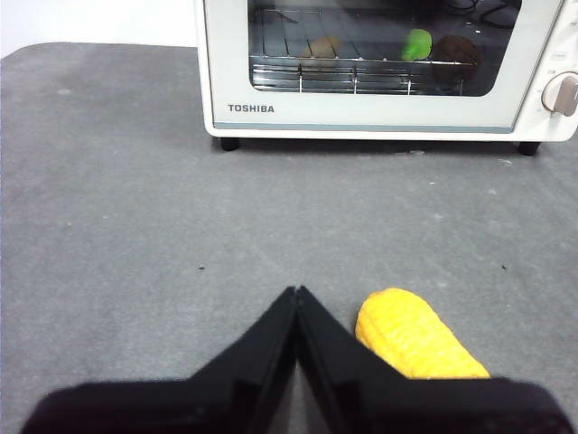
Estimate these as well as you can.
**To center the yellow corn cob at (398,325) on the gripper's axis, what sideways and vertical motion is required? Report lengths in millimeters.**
The sideways and vertical offset from the gripper's axis to the yellow corn cob at (398,325) is 51 millimeters right and 54 millimeters down.

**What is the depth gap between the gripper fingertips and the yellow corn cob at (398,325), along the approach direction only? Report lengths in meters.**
The yellow corn cob at (398,325) is 0.071 meters ahead.

